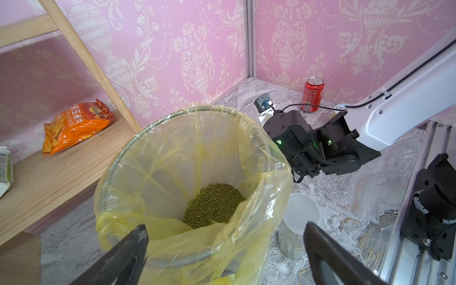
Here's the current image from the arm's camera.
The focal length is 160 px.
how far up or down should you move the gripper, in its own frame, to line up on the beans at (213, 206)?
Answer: It's 9.8in down.
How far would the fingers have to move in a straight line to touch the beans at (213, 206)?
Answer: I'd put it at 13.7in.
